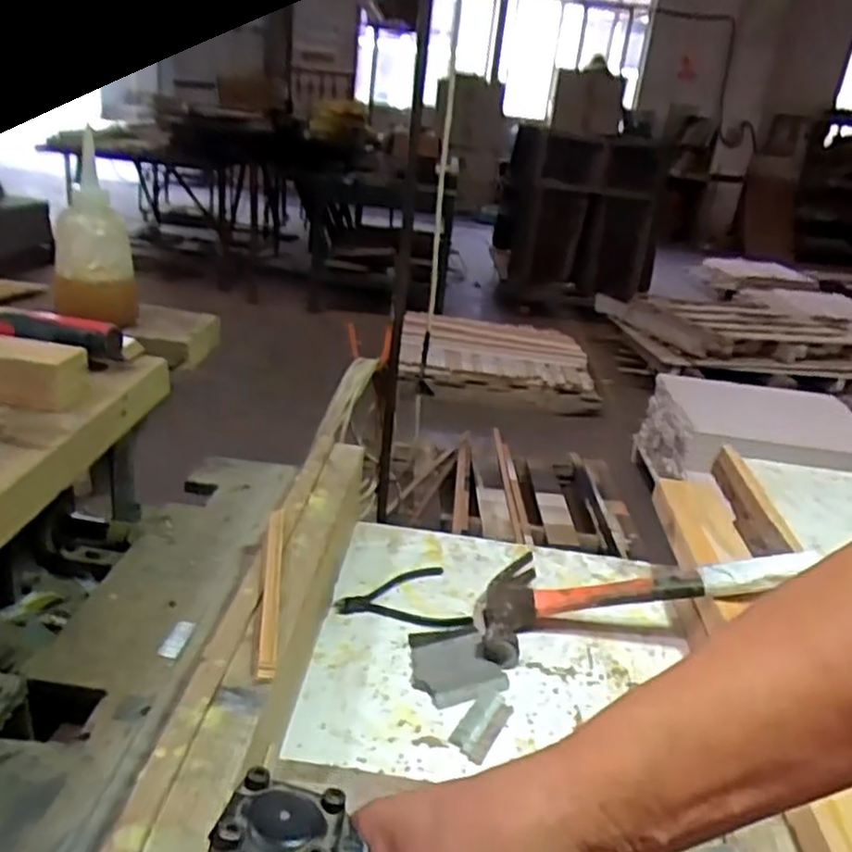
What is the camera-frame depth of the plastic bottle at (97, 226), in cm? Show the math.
Edge pixels: (88, 126), (88, 318)
Real size across the line of sight ~ 16.5 cm
Size in pixels = 318 - 126 = 192 px
Focal length ~ 740 px
Depth = focal length * real size / size in pixels = 740 * 16.5 / 192 = 63.6 cm
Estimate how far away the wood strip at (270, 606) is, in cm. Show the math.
Edge pixels: (277, 510), (264, 681)
Real size across the line of sight ~ 12.3 cm
Size in pixels = sqrt((277 - 264)**2 + (681 - 510)**2) = 171 px
Depth = focal length * real size / size in pixels = 740 * 12.3 / 171 = 53.2 cm
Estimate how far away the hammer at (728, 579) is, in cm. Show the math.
Edge pixels: (480, 654), (819, 555)
Real size across the line of sight ~ 30.8 cm
Size in pixels = sqrt((819 - 480)**2 + (654 - 555)**2) = 353 px
Depth = focal length * real size / size in pixels = 740 * 30.8 / 353 = 64.6 cm
